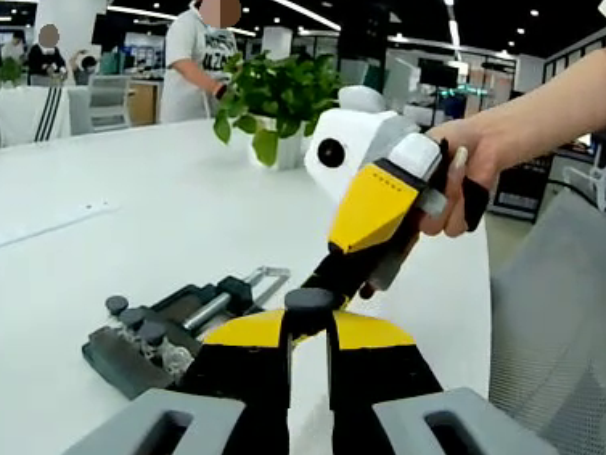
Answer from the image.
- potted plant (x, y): [274, 100]
